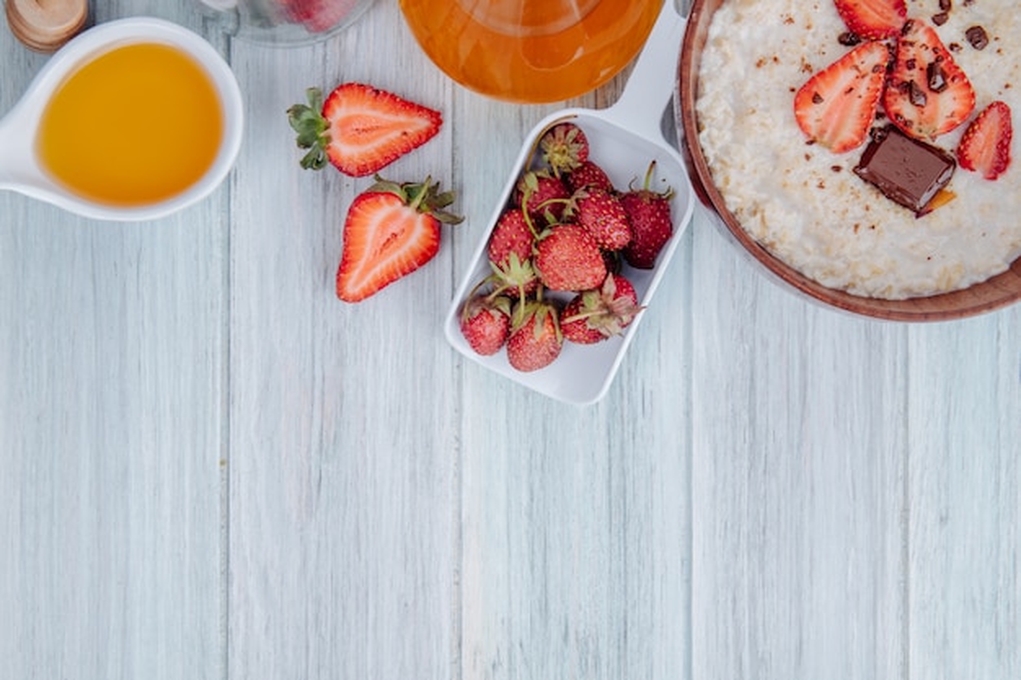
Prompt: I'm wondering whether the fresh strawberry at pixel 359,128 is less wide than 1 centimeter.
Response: no

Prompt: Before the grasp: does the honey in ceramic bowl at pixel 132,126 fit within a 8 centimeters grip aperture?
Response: yes

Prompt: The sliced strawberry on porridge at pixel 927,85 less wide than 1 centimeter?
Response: no

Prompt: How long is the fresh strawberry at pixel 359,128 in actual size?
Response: approx. 4.7 centimeters

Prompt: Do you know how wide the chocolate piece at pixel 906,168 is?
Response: approx. 2.0 centimeters

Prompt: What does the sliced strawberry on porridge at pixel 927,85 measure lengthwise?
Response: approx. 3.7 centimeters

